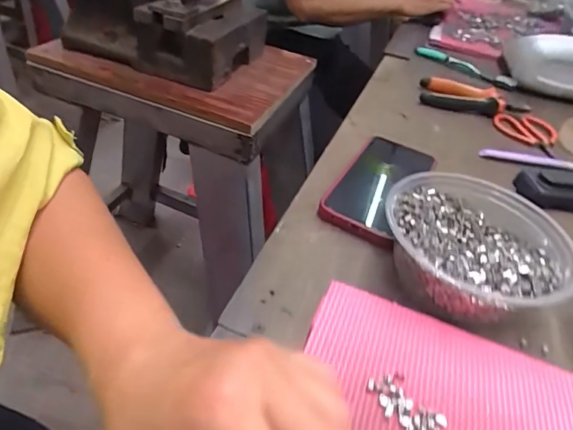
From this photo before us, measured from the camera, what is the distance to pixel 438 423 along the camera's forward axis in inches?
9.97

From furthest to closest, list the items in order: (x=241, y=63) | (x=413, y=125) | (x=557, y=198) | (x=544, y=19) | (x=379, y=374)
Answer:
(x=544, y=19)
(x=241, y=63)
(x=413, y=125)
(x=557, y=198)
(x=379, y=374)

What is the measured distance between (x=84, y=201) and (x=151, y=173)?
913mm

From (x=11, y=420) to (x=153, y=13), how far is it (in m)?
0.516

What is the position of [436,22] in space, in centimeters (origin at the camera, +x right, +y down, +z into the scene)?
(34.0, -43.9, 96.2)

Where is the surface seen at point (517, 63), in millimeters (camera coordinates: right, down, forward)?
(389, -255, 720)

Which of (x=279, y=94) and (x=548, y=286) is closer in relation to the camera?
(x=548, y=286)

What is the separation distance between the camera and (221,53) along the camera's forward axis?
61.8 cm

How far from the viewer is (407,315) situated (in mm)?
314

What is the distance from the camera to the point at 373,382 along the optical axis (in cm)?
26.6

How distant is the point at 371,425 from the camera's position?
248 mm

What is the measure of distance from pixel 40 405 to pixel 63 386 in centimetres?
2.3

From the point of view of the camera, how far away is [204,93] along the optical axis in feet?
2.061

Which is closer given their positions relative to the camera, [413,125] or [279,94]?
[413,125]

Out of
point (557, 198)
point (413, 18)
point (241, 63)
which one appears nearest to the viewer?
point (557, 198)

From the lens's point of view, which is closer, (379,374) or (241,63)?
(379,374)

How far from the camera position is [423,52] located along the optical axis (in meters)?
0.786

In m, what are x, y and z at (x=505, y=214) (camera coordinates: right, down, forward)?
(0.182, -0.001, 0.365)

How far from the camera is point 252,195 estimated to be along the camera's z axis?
686mm

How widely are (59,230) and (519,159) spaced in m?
0.505

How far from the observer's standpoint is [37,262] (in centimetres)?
26.6

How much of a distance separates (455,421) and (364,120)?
0.404 metres

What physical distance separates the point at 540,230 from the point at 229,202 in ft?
1.433
